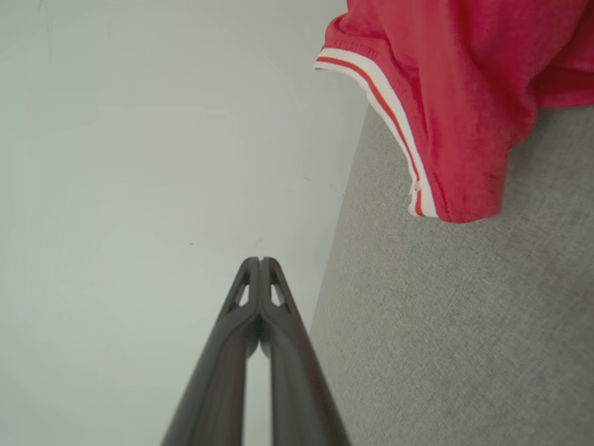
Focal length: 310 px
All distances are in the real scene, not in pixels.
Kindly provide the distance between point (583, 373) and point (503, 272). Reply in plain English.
The Euclidean distance from point (583, 373) to point (503, 272) measures 5.4 centimeters.
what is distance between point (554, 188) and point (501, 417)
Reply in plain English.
The direct distance between point (554, 188) and point (501, 417) works out to 11.3 centimeters.
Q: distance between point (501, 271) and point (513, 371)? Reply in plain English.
The actual distance between point (501, 271) and point (513, 371) is close to 4.8 centimeters.
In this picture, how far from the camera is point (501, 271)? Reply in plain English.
Measured from the camera, point (501, 271) is 16.6 centimeters away.
